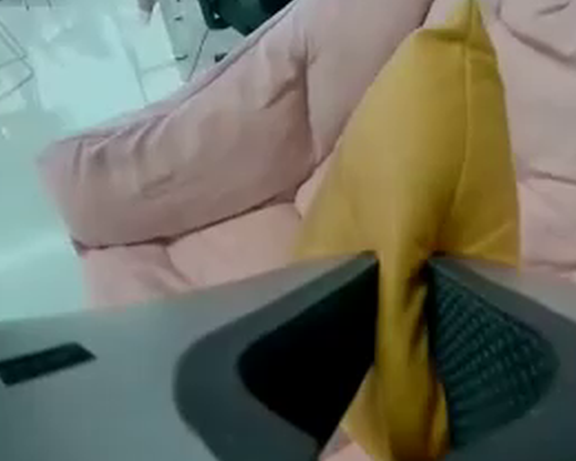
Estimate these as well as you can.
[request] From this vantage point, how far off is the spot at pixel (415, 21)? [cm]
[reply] 34.7
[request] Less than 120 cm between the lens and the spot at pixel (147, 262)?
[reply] yes
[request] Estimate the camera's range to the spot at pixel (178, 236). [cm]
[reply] 54.1
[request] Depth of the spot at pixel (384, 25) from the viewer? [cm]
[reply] 36.1
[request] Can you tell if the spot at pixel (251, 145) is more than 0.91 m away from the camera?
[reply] no
